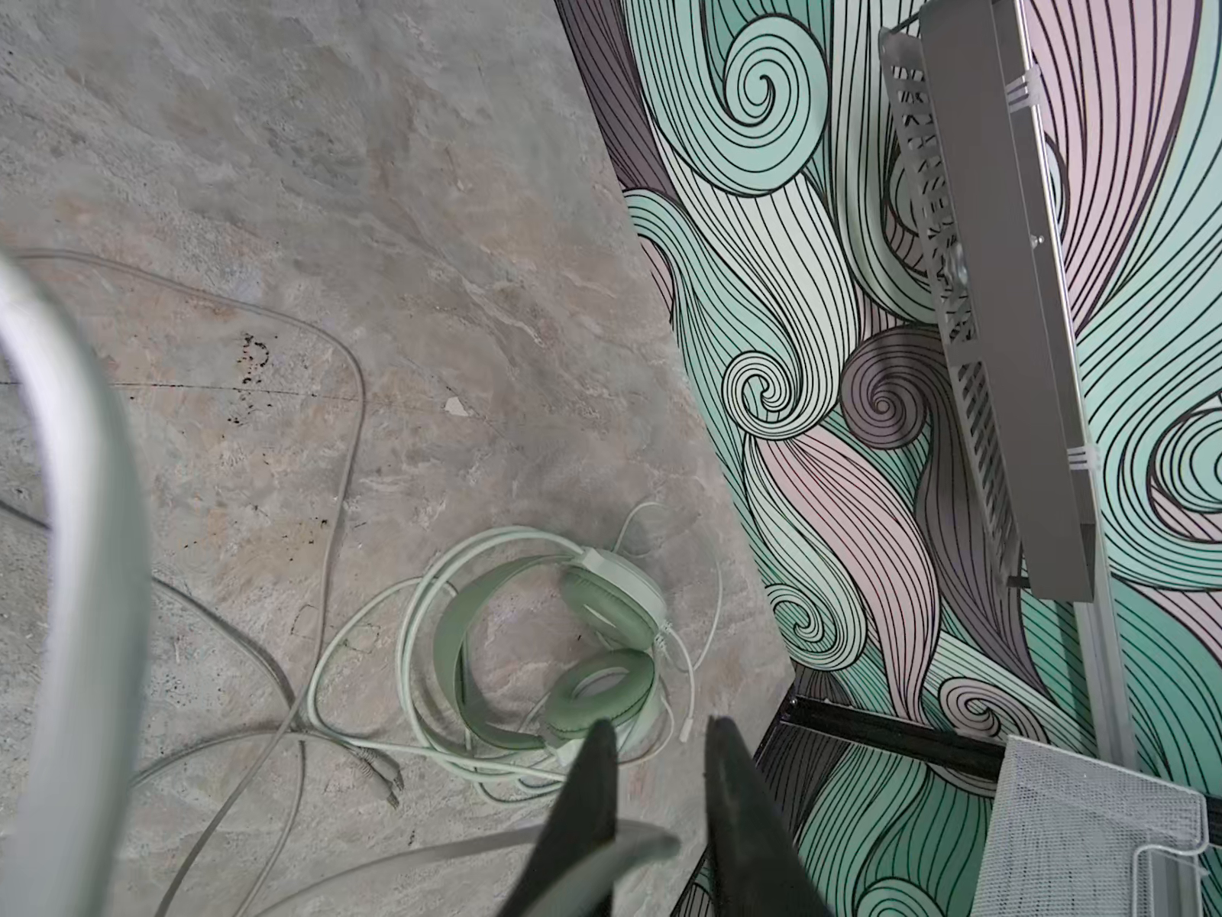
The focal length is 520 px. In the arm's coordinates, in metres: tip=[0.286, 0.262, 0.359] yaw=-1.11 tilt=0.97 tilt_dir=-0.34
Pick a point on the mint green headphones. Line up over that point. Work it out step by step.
Mint green headphones: at (606, 590)
Going straight down, the gripper lands at: (258, 594)
Offset right in the image ≈ 0.228 m
Offset up in the image ≈ -0.008 m
Image right, in the arm's axes = (cos(yaw), sin(yaw)) = (cos(-1.11), sin(-1.11)) = (0.445, -0.896)
Image up, in the arm's axes = (-sin(yaw), cos(yaw)) = (0.896, 0.445)
Move = offset right × image right + offset up × image up = 0.228 × (0.445, -0.896) + (-0.008) × (0.896, 0.445) = (0.094, -0.208) m
New position = tip + move = (0.286, 0.262) + (0.094, -0.208) = (0.380, 0.054) m
Length of the move = √(0.094² + (-0.208)²) = 0.228 m
Lined up before the move (within 0.02 m)? 0.228 ≥ 0.02, so no
